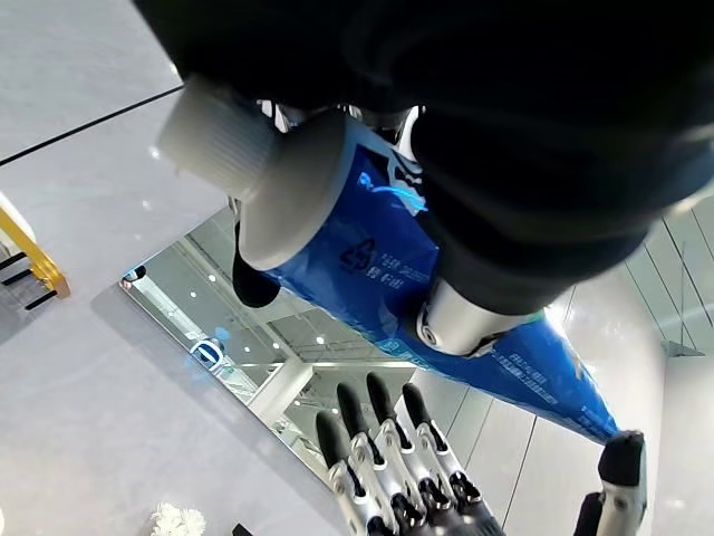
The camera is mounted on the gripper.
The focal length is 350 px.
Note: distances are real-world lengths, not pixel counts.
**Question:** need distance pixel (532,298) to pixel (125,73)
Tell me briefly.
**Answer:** About 70.4 cm apart.

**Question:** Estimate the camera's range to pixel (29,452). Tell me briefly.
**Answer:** Maybe 41.0 cm.

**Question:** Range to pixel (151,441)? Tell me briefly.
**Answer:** It's about 48.8 cm away.

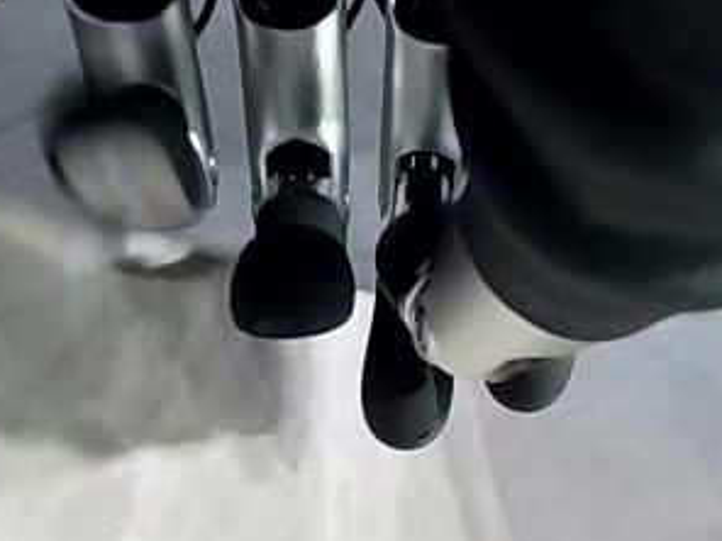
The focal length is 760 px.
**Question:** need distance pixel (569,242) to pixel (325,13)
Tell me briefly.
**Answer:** About 8.2 cm apart.

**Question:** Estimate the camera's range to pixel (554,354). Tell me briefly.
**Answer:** Maybe 10.2 cm.

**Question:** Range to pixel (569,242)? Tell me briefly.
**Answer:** It's about 7.0 cm away.

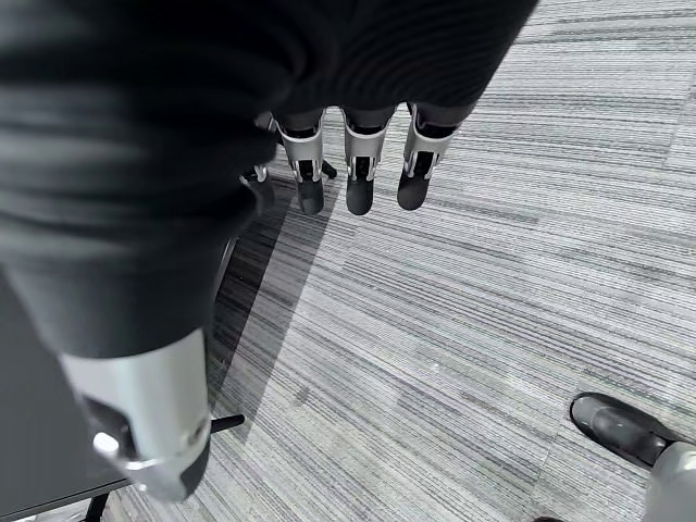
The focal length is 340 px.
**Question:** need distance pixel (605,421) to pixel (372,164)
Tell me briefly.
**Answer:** About 51.1 cm apart.

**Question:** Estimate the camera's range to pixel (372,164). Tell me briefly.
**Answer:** Maybe 15.8 cm.

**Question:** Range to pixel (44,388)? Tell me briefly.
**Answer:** It's about 45.3 cm away.

